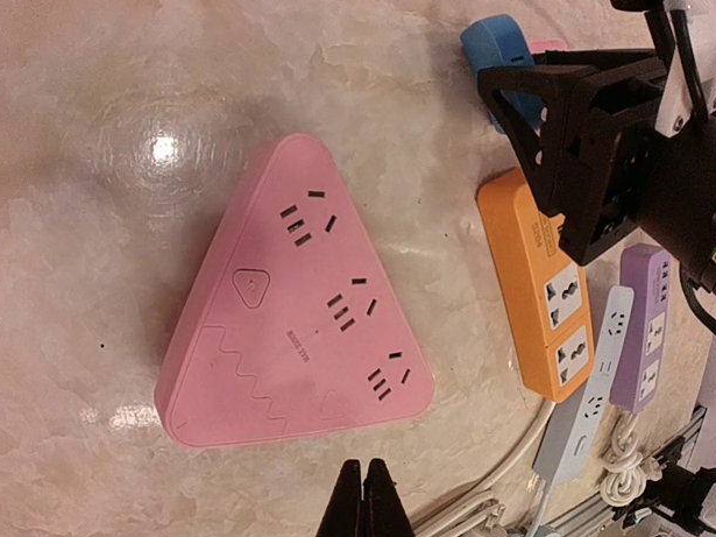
Along the camera's viewing axis, the point at 113,402 is seventeen centimetres out.
The range from the camera to the point at 34,33 is thirteen centimetres.
Seen from the camera, the point at 507,433 lies at a depth of twenty-eight centimetres.
A straight line from the point at 582,91 to the point at 6,332 would be twenty-six centimetres long.
The segment joining the point at 486,404 and the point at 113,402 has a length of twenty-three centimetres.
From the lens, the point at 469,110 is about twenty-three centimetres away.
The point at 582,91 sits eleven centimetres from the camera.
In this image, the depth of the point at 486,404 is roughly twenty-seven centimetres.
